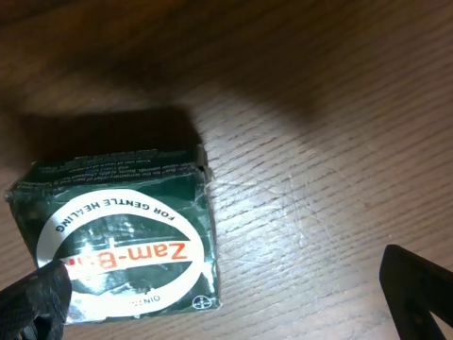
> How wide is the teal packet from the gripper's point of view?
approximately 6.1 cm
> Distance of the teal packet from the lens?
approximately 9.8 cm
